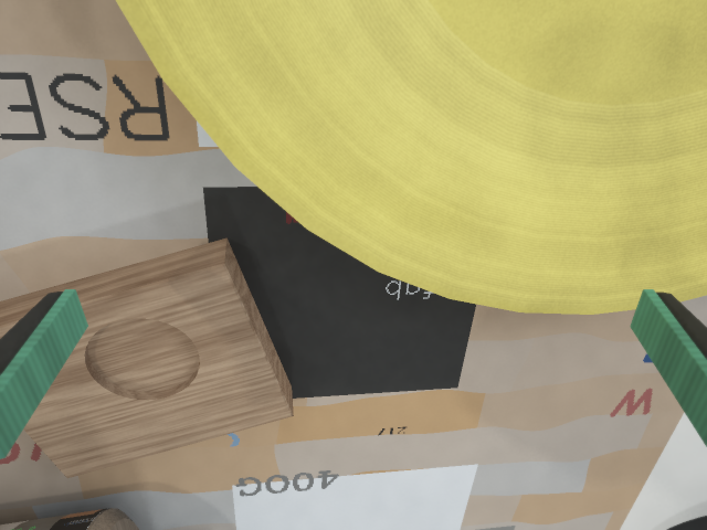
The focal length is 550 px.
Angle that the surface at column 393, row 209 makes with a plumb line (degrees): 65°
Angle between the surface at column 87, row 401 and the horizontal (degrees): 0°
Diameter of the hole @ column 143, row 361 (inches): 1.2 inches
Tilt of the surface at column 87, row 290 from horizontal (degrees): 90°
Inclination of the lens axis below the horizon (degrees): 56°
